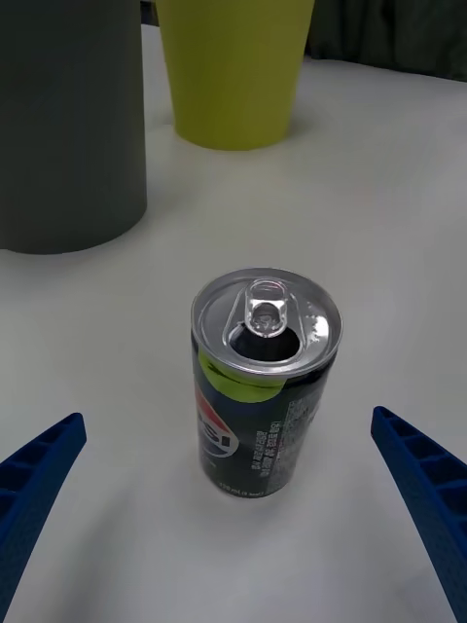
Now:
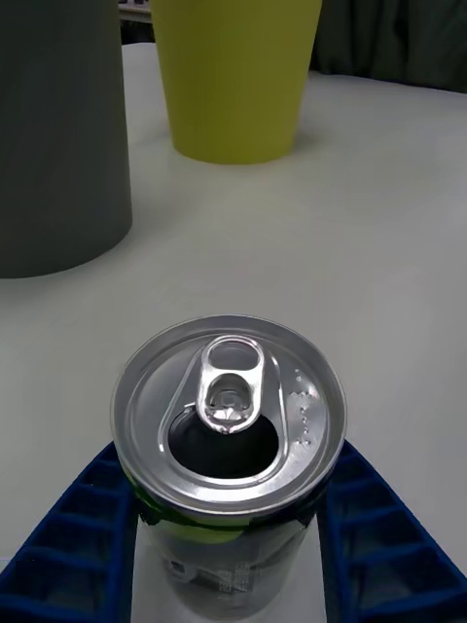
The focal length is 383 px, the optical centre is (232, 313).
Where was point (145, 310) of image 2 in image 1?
[167, 281]
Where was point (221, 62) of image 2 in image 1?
[223, 56]
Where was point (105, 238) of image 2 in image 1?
[126, 220]
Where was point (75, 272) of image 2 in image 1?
[102, 249]
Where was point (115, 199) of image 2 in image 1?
[135, 184]
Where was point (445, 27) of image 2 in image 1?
[429, 14]
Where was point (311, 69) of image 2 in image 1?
[302, 53]
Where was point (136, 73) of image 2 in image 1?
hidden
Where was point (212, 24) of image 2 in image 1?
[215, 21]
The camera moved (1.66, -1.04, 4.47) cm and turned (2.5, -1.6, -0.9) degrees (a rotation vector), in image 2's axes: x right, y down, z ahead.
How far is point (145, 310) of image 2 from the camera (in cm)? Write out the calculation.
Match in image 1: (167, 281)
Lens distortion: small
Corrected for the turn = (167, 281) rotated by (-2.5, 1.6, 0.9) degrees = (178, 297)
Parallax in x = 178 - 145 = 33 px
Pixels from centre = 178 - 232 = -54 px
Depth = (focal length * move right - pixels from centre * move ahead) / parallax = (383 * 1.66 - (-54) * 4.47) / 33 = (635.78 - (-241.38)) / 33 = 877.16 / 33 = 26.6 cm
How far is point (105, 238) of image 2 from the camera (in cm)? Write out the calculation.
Match in image 1: (126, 220)
Lens distortion: small
Corrected for the turn = (126, 220) rotated by (-2.5, 1.6, 0.9) degrees = (140, 237)
Parallax in x = 140 - 105 = 35 px
Pixels from centre = 140 - 232 = -92 px
Depth = (focal length * move right - pixels from centre * move ahead) / parallax = (383 * 1.66 - (-92) * 4.47) / 35 = (635.78 - (-411.24)) / 35 = 1047.02 / 35 = 29.9 cm
